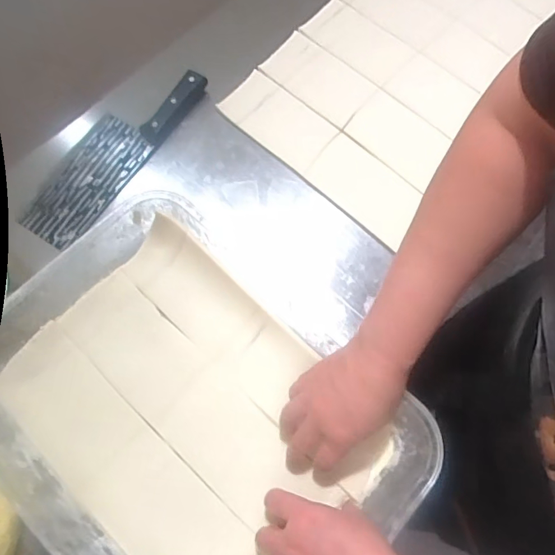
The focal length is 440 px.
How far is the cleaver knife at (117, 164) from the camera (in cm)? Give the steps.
Edges: (189, 69), (42, 240)
True span parallel to the image plane ≈ 27.3 cm
Span in pixels = √((189 - 42)² + (240 - 69)²) = 225 px
Depth = focal length · true span / span in pixels = 440 · 27.3 / 225 = 53.4 cm
